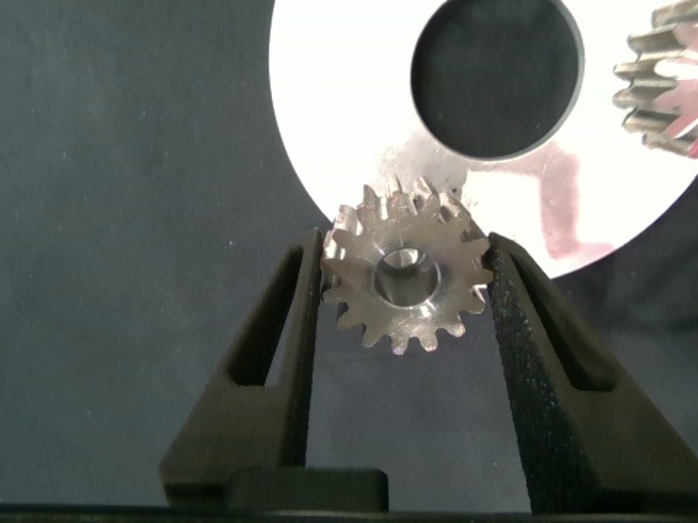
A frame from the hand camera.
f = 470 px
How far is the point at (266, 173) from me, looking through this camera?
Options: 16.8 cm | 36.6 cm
16.8 cm
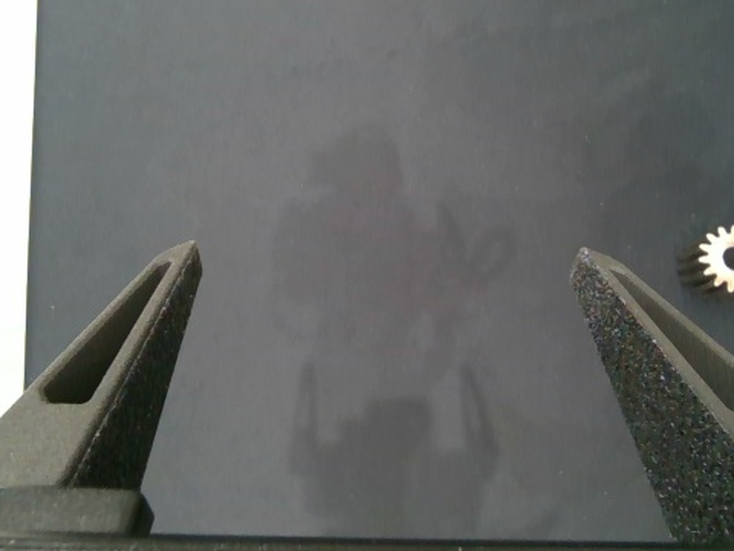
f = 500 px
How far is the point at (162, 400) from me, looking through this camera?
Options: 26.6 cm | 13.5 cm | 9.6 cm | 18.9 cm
9.6 cm
